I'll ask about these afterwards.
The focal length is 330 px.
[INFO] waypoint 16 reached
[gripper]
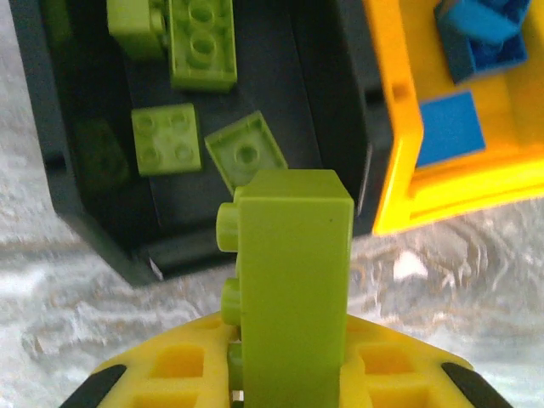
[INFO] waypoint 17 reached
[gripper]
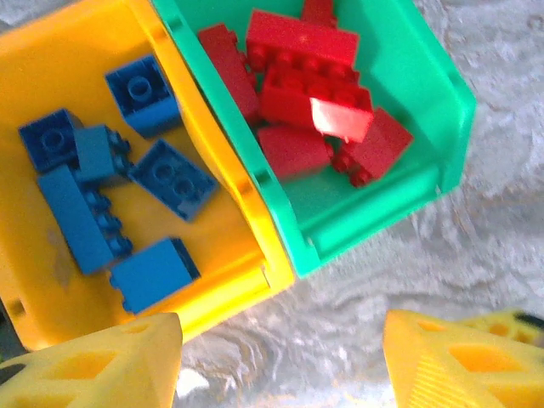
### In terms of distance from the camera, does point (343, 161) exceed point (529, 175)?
no

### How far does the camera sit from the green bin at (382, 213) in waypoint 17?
~0.203 m

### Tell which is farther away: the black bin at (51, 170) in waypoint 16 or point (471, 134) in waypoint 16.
point (471, 134) in waypoint 16

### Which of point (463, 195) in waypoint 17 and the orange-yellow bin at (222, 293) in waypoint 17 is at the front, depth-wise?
the orange-yellow bin at (222, 293) in waypoint 17

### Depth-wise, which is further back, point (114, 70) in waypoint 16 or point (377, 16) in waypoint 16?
point (114, 70) in waypoint 16

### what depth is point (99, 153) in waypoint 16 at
~0.135 m

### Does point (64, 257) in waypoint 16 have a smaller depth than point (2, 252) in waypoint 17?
no

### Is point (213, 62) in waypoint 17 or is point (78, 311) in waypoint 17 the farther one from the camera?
point (213, 62) in waypoint 17

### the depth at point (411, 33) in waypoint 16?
~0.195 m

